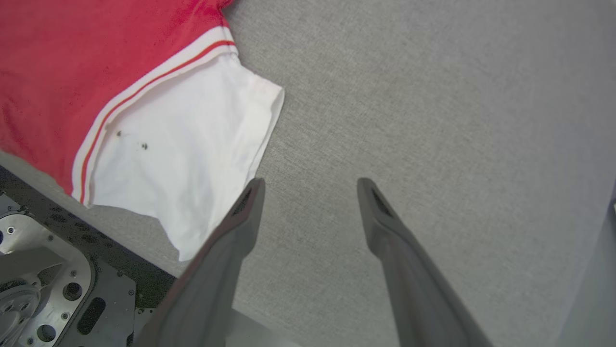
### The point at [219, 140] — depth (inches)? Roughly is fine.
6 inches

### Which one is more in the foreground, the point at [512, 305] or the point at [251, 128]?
The point at [251, 128]

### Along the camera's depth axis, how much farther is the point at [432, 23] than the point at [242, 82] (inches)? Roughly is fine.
1 inch

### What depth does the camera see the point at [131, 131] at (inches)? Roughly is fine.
6 inches

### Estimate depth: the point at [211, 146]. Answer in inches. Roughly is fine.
6 inches

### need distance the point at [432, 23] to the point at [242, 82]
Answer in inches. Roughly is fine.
6 inches

